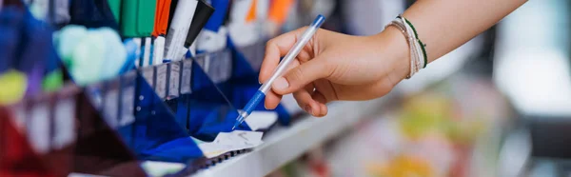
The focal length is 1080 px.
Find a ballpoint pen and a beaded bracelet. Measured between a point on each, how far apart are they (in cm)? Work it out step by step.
Ballpoint pen: at (279, 69), depth ≈ 102.9 cm
Beaded bracelet: at (412, 44), depth ≈ 111.4 cm
Gap across the image ≈ 14.0 cm
Depth gap = 111.4 − 102.9 = 8.5 cm
Total distance = √(gap across the image² + depth gap²) = √(14.0² + 8.5²) = 16.4 cm
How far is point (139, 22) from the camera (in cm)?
99.2
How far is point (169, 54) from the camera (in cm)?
105.9
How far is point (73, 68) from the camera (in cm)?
91.3
